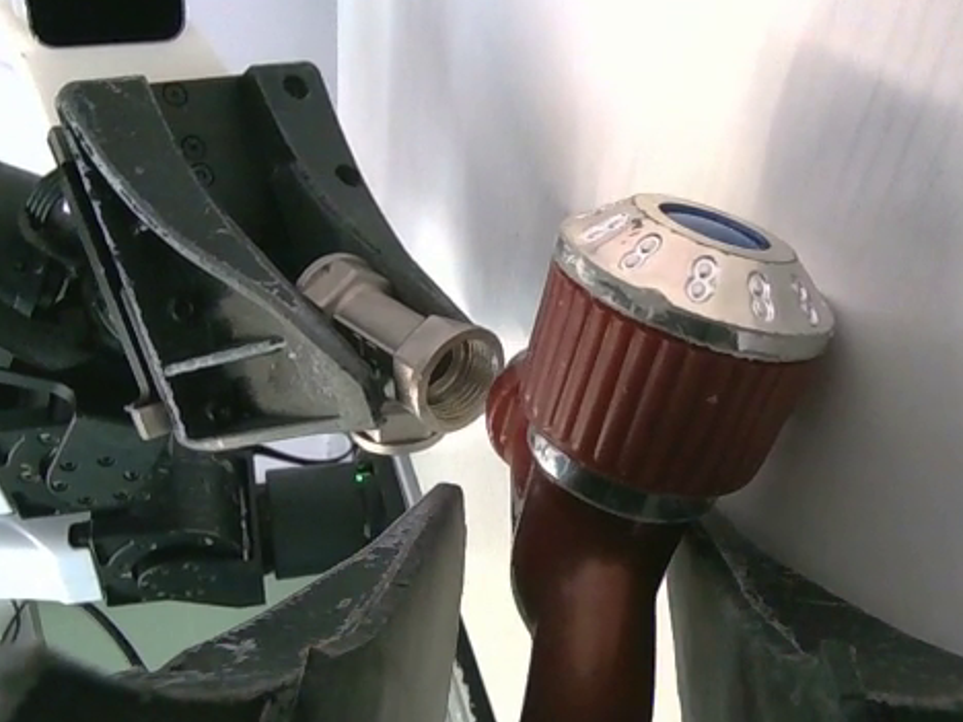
hmm, the red-brown tap located at column 684, row 326... left of my hand or right? Right.
Is the fitting located at column 447, row 358 inside 3 centimetres of the manipulator's finger tips? Reply YES or NO. NO.
